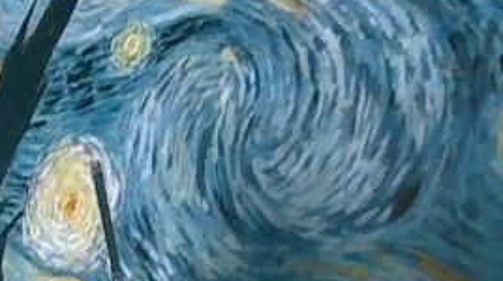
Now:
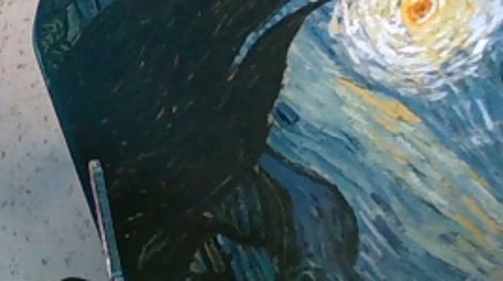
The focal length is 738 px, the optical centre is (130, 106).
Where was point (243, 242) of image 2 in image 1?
out of view
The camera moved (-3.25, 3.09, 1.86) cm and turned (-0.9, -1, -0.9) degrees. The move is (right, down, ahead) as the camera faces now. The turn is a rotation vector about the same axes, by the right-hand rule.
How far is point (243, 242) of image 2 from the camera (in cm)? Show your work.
Same point in image 1: out of view, so can't triangulate
Estimated depth ~ 10.7 cm
